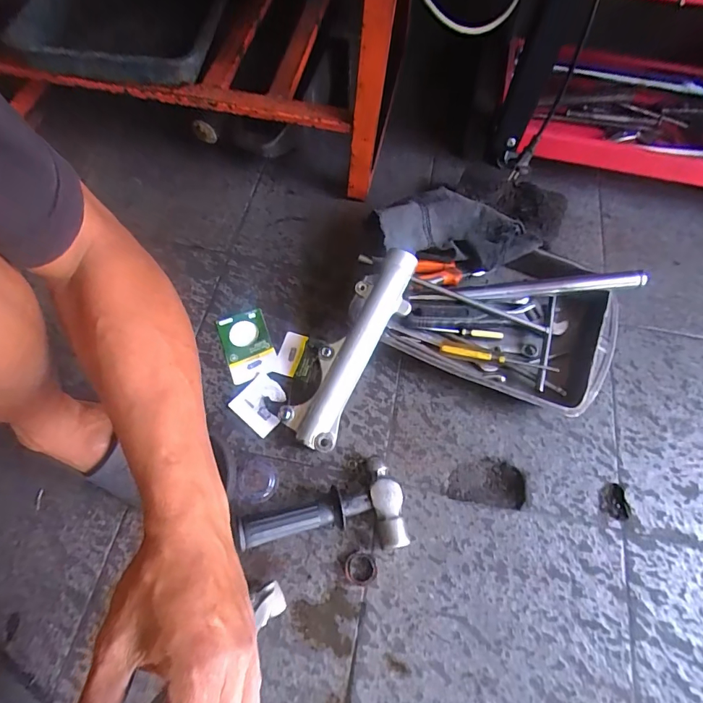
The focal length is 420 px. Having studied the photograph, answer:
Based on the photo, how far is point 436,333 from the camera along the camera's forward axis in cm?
60.3

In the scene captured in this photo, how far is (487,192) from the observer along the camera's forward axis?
69.3 cm

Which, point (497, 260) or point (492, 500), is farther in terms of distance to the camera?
point (497, 260)

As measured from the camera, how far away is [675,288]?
66.7 cm

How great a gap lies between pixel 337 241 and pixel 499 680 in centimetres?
60.4

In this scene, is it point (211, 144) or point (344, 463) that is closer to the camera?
point (344, 463)

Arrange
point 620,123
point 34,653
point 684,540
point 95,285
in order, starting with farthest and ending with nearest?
point 620,123 > point 684,540 > point 34,653 > point 95,285

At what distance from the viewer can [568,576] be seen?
0.498 m

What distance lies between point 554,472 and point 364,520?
9.94 inches

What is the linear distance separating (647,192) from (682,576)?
1.946ft

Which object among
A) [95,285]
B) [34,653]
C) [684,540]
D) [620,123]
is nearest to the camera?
[95,285]

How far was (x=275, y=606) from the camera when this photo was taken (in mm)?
453

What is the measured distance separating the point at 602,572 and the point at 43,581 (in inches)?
25.40

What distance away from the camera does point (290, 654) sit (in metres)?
0.459

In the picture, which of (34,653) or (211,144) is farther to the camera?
(211,144)

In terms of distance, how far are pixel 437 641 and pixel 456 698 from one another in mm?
52

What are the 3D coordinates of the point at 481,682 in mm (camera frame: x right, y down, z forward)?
(139, 353, 453)

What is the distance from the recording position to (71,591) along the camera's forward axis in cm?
47.6

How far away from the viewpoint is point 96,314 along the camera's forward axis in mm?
302

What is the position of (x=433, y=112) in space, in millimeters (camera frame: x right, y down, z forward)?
(158, -461, 820)

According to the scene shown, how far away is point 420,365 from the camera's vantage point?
600 millimetres

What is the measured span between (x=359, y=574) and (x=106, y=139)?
2.584 ft

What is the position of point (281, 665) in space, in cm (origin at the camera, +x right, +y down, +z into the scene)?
(-7.5, 33.5, 45.5)
